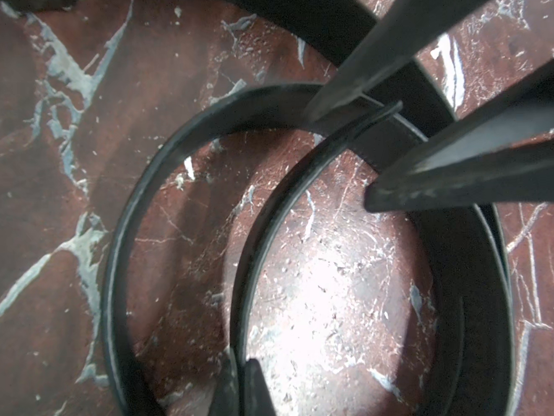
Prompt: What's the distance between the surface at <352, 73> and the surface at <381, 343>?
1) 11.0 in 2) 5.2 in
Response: 2) 5.2 in

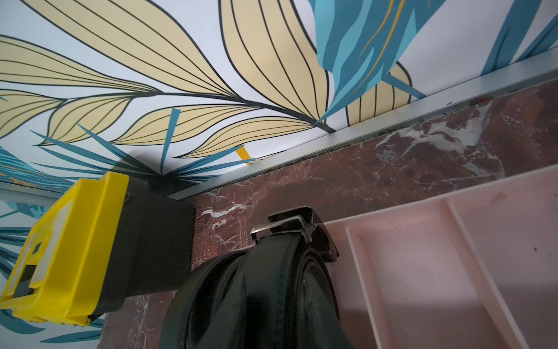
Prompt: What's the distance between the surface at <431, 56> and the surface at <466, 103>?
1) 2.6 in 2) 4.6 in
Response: 1) 2.6 in

